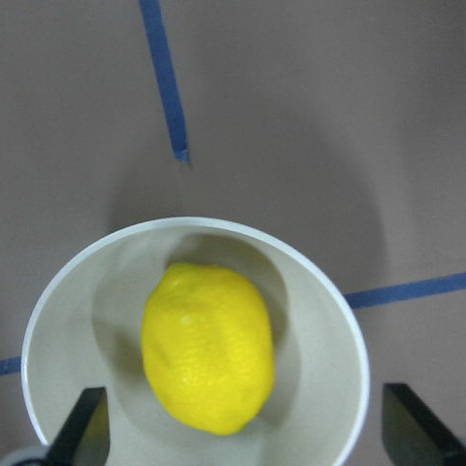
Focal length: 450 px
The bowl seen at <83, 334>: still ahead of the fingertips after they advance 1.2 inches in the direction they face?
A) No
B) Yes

B

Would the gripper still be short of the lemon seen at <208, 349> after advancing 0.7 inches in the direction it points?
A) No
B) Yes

B

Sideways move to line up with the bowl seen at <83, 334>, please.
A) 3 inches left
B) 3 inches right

A

